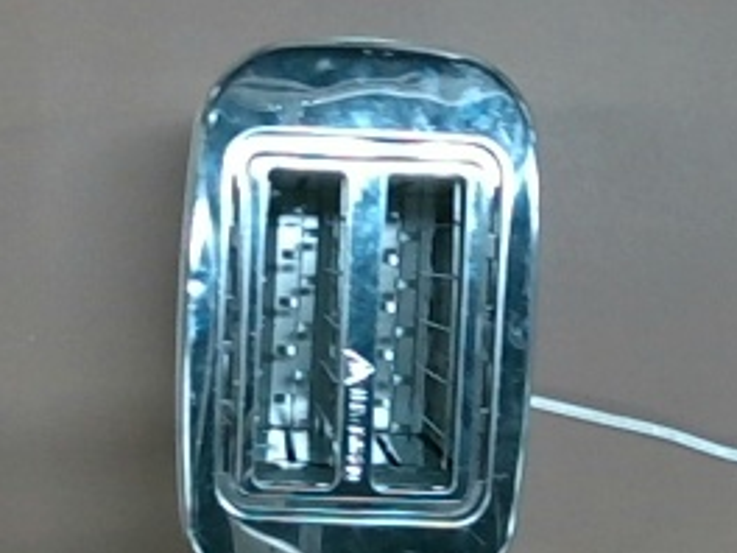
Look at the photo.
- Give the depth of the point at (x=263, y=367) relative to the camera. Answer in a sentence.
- It's 523 mm away.
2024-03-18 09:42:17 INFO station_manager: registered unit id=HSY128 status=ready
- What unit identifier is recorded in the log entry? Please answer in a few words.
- HSY128
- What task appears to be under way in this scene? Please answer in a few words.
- Possibly inspecting or approaching a toaster
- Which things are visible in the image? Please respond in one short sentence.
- A shiny metallic two-slot toaster and a white cord are visible against a plain brownish-grey surface.
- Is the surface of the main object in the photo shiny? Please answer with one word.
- Yes
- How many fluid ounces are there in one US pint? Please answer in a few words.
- 16 US fluid ounces
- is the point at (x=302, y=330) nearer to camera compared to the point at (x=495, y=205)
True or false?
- false
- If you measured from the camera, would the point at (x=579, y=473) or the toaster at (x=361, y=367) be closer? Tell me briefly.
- Going with the toaster at (x=361, y=367).
